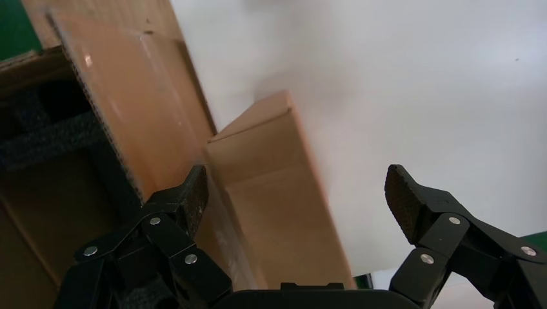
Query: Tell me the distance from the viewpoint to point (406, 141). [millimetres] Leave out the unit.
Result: 379
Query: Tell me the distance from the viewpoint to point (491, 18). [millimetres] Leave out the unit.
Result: 329
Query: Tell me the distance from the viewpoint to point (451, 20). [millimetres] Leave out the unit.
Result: 331
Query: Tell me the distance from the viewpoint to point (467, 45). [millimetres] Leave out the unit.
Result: 340
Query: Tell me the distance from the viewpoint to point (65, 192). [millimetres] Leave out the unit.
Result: 460
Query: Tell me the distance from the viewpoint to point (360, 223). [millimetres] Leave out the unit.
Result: 429
